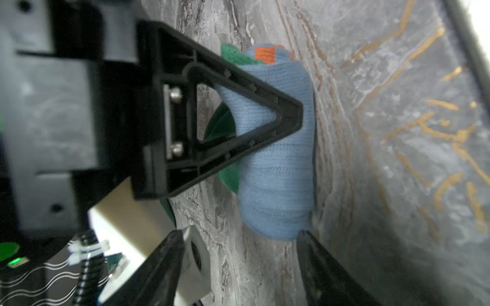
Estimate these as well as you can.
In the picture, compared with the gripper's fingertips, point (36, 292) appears lower.
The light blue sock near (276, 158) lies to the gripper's right.
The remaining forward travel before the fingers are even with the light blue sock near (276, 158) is 2 cm.
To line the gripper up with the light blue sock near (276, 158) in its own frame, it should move 2 cm to the right and 4 cm up.
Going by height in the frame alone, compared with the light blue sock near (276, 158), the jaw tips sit lower.
